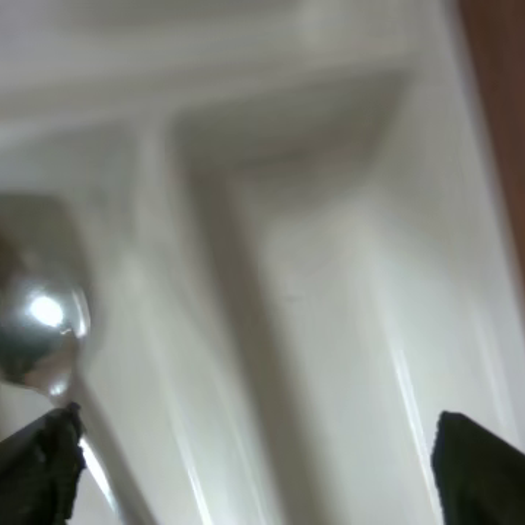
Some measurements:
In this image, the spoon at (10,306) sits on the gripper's left.
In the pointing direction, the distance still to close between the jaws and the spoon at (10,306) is 6.7 centimeters.
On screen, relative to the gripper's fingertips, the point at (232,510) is lower.
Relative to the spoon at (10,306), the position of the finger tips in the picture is lower.
